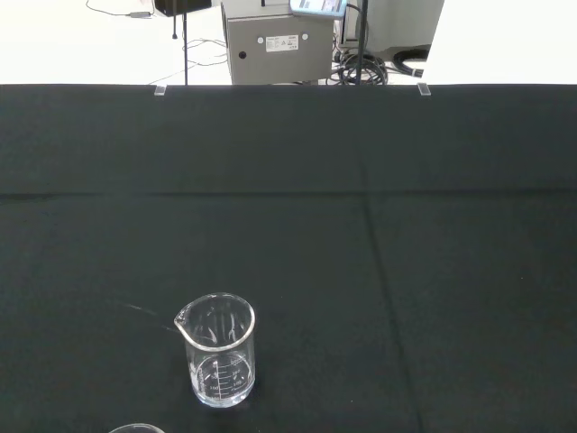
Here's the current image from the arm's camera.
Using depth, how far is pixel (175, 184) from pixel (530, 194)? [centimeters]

Somewhere around 52.3 cm.

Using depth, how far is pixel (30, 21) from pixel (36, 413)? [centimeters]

Somewhere around 276.3 cm.

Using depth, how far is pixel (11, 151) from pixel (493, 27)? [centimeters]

Somewhere around 123.4 cm.

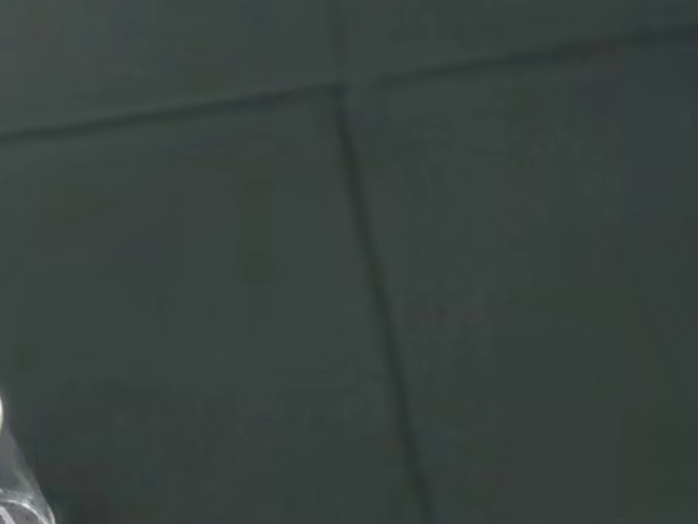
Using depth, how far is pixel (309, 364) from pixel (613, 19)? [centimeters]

Somewhere around 33.4 cm.

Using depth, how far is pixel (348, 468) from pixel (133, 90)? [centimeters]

Somewhere around 33.5 cm.

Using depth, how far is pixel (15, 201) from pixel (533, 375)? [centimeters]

Somewhere around 32.3 cm.

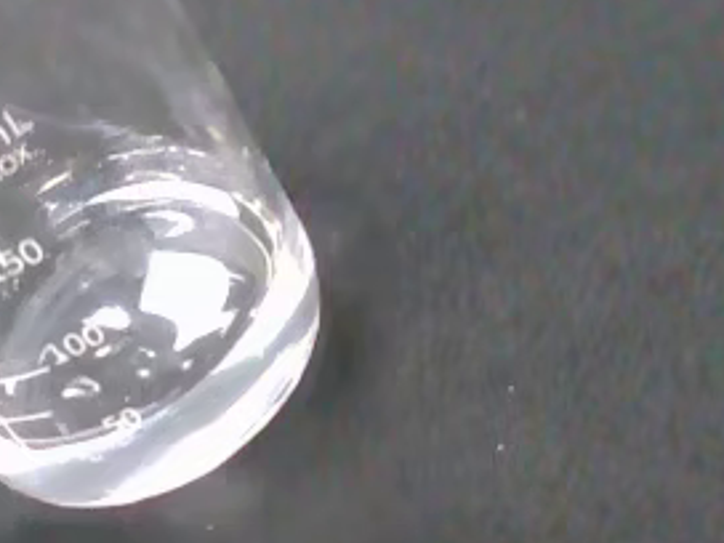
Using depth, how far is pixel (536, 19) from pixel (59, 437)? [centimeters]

Somewhere around 11.1 cm.

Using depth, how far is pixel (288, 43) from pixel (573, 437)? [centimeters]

Somewhere around 10.9 cm.

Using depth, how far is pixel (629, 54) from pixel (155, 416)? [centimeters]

Somewhere around 9.9 cm.

